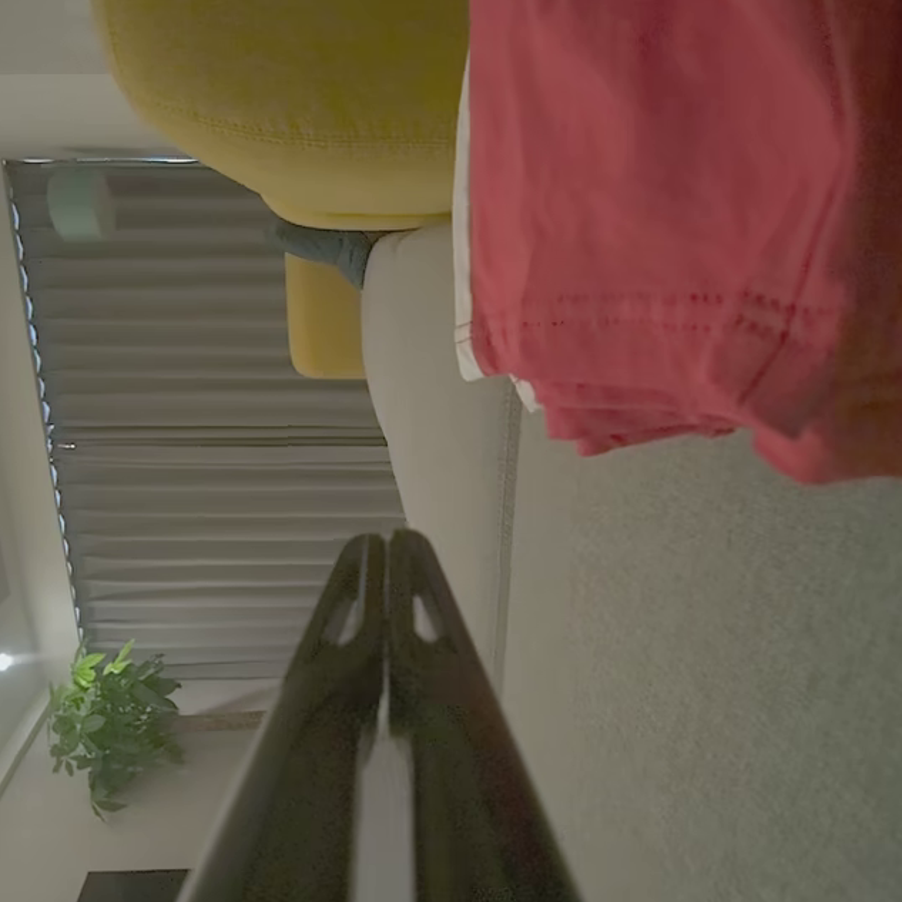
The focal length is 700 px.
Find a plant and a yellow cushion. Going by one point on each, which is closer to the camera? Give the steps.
Plant: pixel (110, 707), depth ≈ 344.8 cm
Yellow cushion: pixel (318, 294), depth ≈ 280.1 cm
Comparison: 280.1 < 344.8
Closer: yellow cushion
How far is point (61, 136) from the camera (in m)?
2.702
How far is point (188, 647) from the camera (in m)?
4.342
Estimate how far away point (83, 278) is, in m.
3.636
